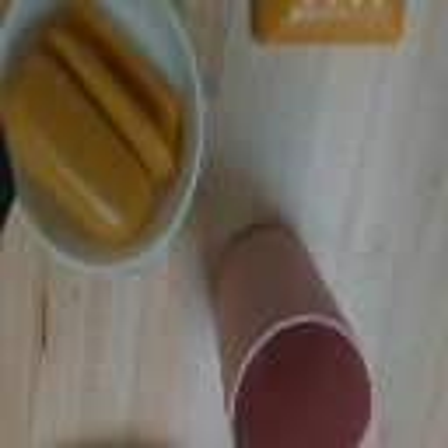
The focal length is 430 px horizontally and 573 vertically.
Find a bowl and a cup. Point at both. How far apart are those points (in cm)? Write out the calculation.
Bowl: pixel (152, 29), depth ≈ 26.4 cm
Cup: pixel (295, 372), depth ≈ 28.3 cm
Offset in the image plane ≈ 18.5 cm
Depth offset = 28.3 − 26.4 = 1.9 cm
Total distance = √(offset in the image plane² + depth offset²) = √(18.5² + 1.9²) = 18.6 cm
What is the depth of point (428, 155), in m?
0.299
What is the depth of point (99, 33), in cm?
25.3
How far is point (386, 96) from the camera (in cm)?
28.7
